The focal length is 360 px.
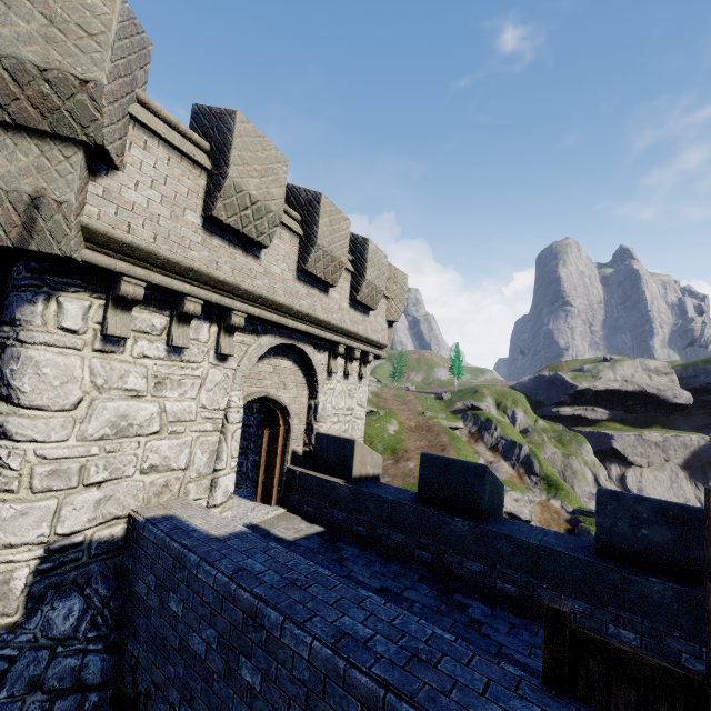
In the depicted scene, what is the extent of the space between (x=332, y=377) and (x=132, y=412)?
583 cm

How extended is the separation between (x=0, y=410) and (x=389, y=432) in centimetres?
4784

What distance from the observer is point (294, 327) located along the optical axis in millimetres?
8266

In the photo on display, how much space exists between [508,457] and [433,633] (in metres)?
52.0

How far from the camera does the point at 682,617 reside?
4.50 metres

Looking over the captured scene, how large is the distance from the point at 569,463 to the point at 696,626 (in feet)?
194

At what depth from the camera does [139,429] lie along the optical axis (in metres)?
5.58

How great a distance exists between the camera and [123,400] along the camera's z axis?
5355 mm

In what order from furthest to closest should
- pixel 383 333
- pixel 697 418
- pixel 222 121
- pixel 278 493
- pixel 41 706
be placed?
pixel 697 418, pixel 383 333, pixel 278 493, pixel 222 121, pixel 41 706

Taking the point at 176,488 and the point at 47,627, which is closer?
the point at 47,627

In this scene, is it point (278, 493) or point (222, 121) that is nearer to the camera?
point (222, 121)

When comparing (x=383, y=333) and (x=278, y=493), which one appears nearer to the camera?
(x=278, y=493)

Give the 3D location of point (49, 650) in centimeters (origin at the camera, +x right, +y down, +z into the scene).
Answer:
(-379, 366, 441)

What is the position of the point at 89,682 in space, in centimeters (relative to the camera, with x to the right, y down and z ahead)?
(-349, 429, 466)

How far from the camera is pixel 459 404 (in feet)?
228

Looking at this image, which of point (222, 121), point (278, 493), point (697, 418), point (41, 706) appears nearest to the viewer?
point (41, 706)

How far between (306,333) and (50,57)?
19.8ft

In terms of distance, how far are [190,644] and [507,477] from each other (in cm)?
4785

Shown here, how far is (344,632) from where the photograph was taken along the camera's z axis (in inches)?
124

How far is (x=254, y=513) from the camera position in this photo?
8430 mm

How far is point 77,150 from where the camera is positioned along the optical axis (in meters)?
4.18

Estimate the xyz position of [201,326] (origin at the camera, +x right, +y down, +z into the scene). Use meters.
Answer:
(-2.82, -0.54, 6.52)

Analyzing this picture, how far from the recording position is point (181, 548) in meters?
4.48
